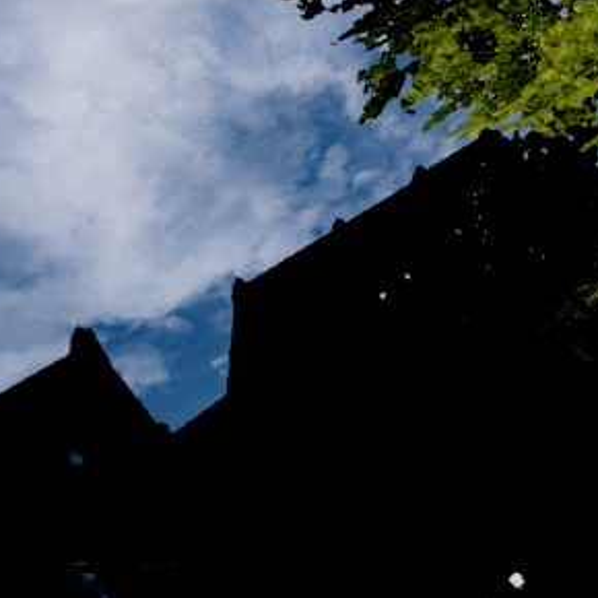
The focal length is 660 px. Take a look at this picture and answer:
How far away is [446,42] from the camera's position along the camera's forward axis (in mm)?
6304

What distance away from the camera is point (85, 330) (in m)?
20.7

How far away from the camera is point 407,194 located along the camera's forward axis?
27.7 m

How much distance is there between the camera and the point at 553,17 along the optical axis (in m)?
6.10

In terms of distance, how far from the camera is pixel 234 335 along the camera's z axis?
84.4ft

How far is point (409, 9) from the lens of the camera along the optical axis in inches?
335

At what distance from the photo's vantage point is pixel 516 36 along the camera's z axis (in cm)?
615

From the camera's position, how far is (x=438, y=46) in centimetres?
632
